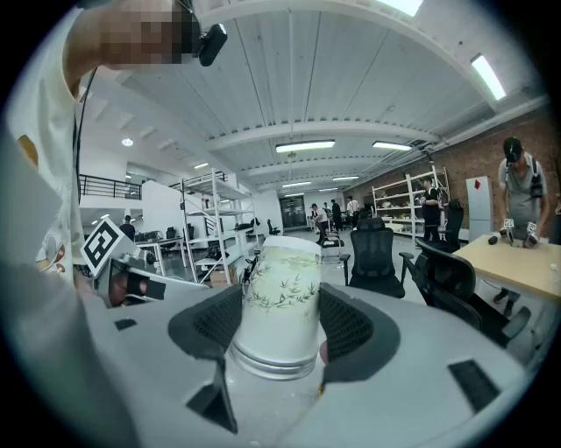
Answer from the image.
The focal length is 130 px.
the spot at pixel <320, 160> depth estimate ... 4127 millimeters.
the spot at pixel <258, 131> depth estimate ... 2157 millimeters.
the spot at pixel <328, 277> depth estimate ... 2243 millimeters.
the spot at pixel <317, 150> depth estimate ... 3515 millimeters.
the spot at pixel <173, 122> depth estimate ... 1304 millimeters.
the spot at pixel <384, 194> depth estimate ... 4537 millimeters.
